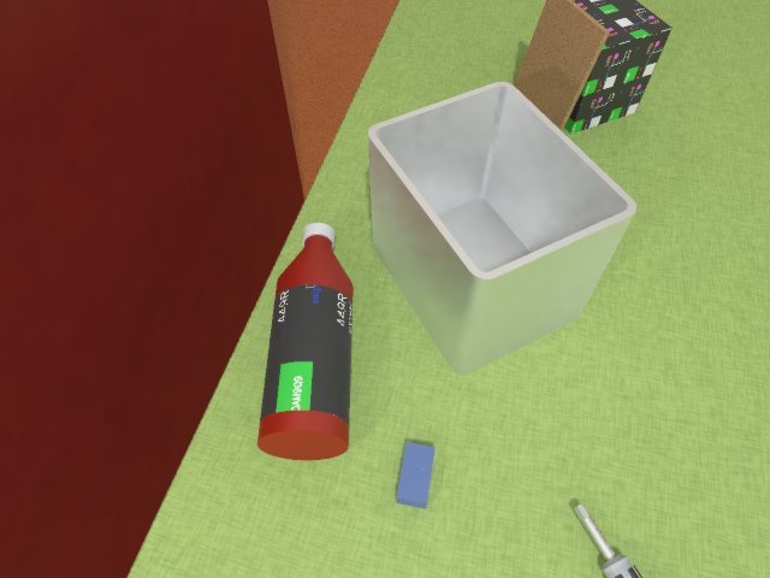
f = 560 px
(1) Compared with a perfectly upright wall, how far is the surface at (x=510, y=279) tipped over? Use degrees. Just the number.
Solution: 0
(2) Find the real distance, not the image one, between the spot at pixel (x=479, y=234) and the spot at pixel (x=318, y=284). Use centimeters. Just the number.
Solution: 19.2
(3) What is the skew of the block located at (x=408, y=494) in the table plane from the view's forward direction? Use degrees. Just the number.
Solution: 12
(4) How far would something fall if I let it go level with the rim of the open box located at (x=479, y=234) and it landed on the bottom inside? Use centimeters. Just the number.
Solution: 13.8
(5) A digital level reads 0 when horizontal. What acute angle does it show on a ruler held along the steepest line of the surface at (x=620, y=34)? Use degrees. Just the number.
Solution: 0
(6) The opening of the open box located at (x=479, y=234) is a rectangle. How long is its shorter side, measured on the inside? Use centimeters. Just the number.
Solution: 12.8
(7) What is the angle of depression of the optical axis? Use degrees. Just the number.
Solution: 56
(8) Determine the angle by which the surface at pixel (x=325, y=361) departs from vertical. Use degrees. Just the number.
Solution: 60
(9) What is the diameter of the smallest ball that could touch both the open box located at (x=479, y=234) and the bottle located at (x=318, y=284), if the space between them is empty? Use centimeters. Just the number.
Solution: 3.7
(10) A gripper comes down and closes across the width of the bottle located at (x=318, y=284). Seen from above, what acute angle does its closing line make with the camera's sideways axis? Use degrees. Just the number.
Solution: 0
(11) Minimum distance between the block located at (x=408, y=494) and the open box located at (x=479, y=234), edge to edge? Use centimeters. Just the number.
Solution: 7.4
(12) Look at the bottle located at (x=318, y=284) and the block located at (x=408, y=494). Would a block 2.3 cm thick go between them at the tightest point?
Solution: yes
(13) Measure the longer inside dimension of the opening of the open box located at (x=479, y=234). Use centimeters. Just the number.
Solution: 16.2
